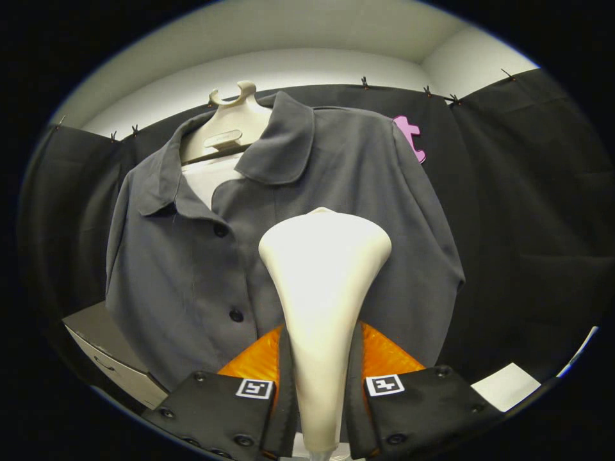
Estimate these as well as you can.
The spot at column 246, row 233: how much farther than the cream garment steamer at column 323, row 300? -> The spot at column 246, row 233 is 6.4 cm farther back.
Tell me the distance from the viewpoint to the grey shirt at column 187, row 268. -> That's 18.4 cm.
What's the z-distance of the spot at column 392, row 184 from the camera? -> Around 17.8 cm.
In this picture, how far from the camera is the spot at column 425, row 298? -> 15.8 cm or so.
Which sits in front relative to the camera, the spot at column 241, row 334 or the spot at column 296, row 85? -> It's the spot at column 241, row 334.
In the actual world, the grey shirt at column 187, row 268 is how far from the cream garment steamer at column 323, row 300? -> I get 14.9 cm.
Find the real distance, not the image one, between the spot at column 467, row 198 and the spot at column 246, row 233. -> I get 112.4 cm.
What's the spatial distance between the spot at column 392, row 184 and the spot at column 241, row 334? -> Around 21.3 cm, point to point.
